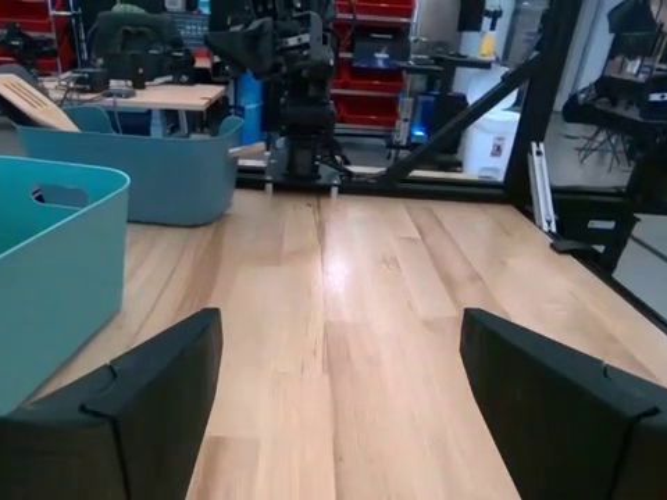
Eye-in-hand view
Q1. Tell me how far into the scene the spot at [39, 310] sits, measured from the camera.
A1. Approx. 271 millimetres

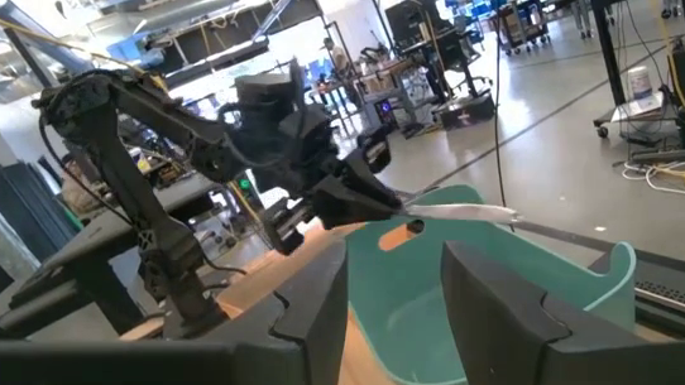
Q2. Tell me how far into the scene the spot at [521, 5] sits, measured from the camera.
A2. Approx. 5634 millimetres

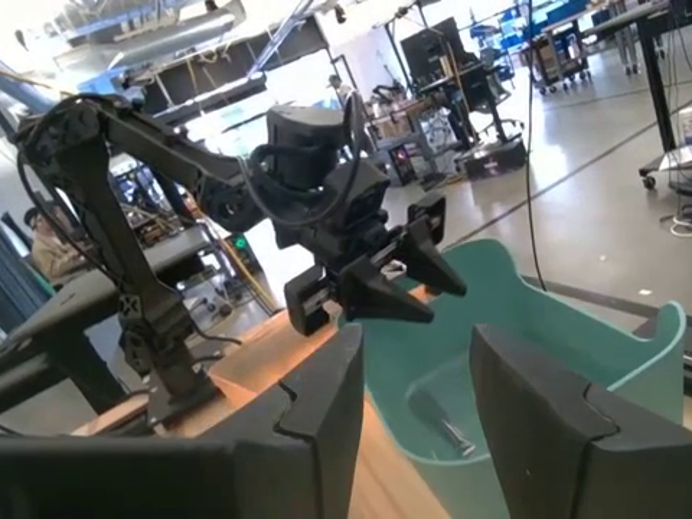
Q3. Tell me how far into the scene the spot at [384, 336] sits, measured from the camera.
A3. Approx. 474 millimetres

